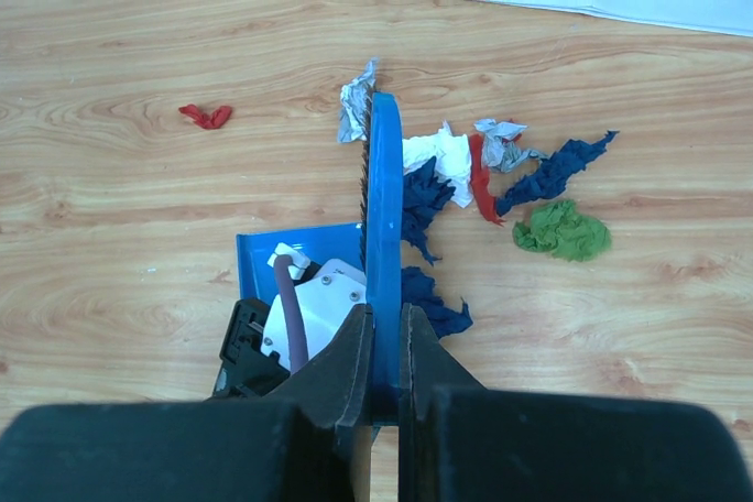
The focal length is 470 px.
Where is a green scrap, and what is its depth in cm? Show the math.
Position in the image: (565, 233)
Opposite edges: (513, 230), (608, 230)
Size in pixels = 608 − 513 = 95 px
Physical size ≈ 7.2 cm
Depth = focal length × physical size / size in pixels = 470 × 7.2 / 95 = 35.6 cm
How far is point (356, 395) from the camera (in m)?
0.077
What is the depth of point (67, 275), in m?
0.470
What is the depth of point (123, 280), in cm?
45.8
